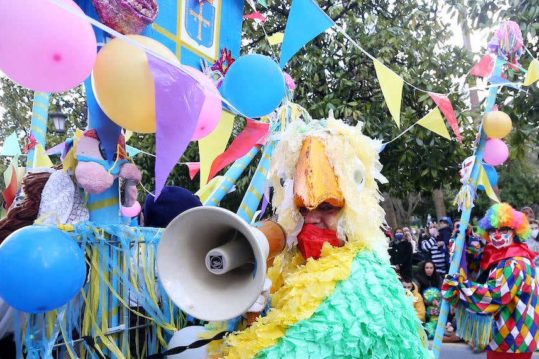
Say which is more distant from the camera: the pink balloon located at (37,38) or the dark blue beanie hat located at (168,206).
Farther: the dark blue beanie hat
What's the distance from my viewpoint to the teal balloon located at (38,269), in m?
Its depth is about 1.371 m.
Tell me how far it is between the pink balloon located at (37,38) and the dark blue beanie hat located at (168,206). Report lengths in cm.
Estimated: 100.3 cm.
